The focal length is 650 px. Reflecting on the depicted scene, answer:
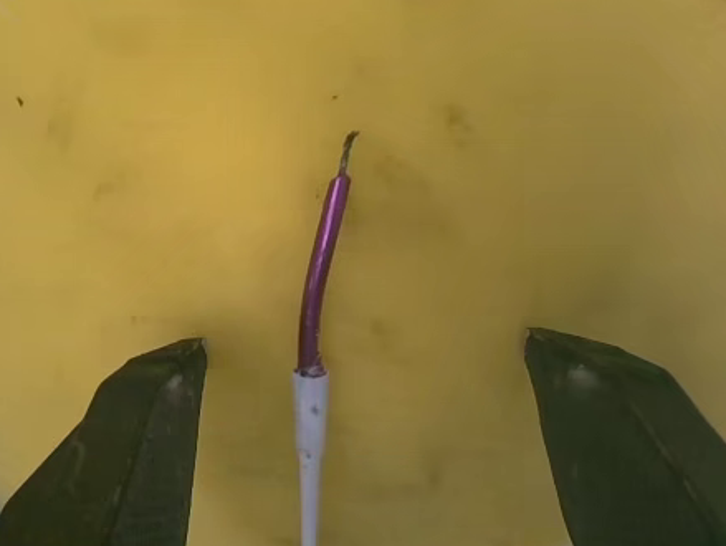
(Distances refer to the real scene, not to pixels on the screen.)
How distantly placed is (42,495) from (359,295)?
0.053 meters

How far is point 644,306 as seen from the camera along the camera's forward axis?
0.335ft

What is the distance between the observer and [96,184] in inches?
3.67

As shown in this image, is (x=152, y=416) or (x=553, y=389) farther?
(x=553, y=389)

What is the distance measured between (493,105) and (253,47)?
0.035 meters

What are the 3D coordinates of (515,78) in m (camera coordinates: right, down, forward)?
(0.021, -0.028, 0.094)

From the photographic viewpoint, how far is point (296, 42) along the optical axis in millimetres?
91

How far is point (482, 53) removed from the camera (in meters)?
0.093

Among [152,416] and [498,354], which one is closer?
[152,416]

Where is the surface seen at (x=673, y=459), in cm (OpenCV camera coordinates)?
(3.1, 1.9, 6.7)

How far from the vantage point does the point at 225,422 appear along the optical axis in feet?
0.342

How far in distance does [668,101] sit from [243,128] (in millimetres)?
62

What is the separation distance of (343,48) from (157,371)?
5.2cm

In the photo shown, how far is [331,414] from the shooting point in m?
0.105

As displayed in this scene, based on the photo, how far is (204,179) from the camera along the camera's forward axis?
0.094 m

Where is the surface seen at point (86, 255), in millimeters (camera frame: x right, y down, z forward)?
(-42, -3, 96)

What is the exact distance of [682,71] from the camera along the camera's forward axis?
9.7cm

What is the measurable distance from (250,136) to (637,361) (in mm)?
61

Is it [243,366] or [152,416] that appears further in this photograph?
[243,366]

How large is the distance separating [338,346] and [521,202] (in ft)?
0.116

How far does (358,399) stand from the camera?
0.104 metres
